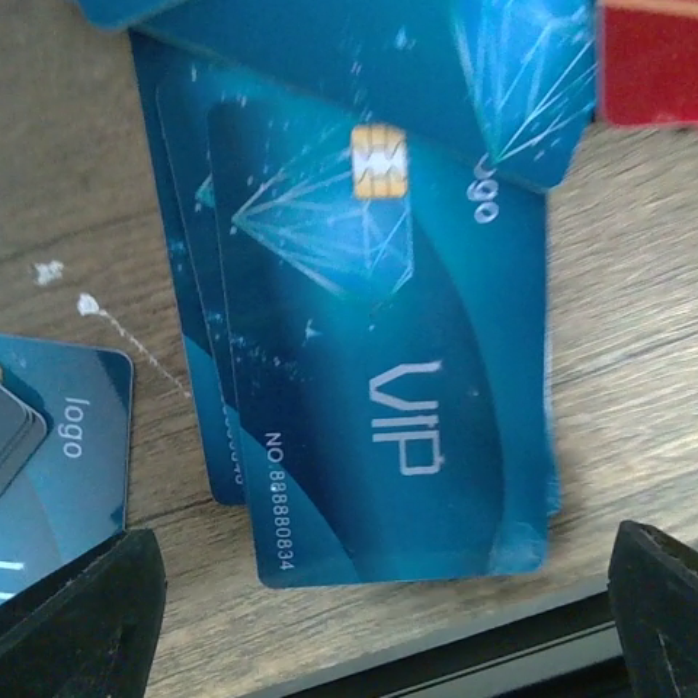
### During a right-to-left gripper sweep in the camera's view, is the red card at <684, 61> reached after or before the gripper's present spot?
before

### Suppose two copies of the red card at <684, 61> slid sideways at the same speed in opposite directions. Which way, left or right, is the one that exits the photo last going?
left

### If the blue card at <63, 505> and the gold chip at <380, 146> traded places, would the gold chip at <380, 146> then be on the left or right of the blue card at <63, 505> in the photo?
left

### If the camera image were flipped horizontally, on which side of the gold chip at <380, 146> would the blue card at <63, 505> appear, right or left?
right

